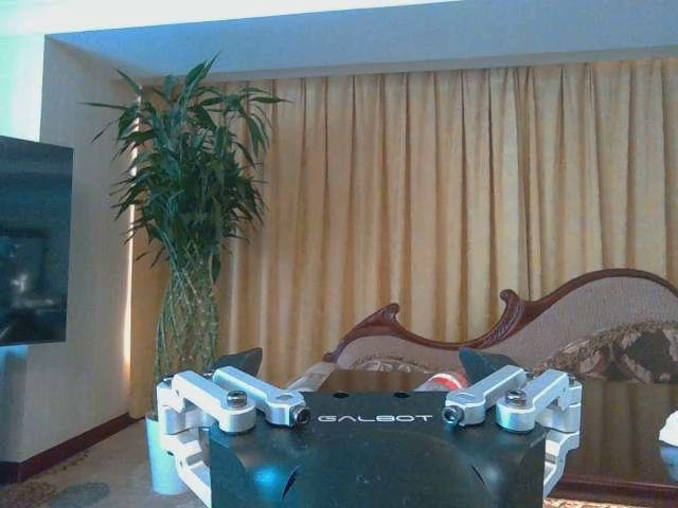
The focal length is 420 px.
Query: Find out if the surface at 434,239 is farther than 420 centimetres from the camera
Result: no
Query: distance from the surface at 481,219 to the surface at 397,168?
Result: roughly 61 centimetres
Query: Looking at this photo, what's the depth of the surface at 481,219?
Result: roughly 253 centimetres
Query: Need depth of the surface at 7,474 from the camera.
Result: roughly 204 centimetres
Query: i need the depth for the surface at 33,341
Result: roughly 189 centimetres
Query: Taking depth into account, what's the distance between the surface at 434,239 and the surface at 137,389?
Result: roughly 222 centimetres
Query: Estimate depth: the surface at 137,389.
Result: roughly 280 centimetres
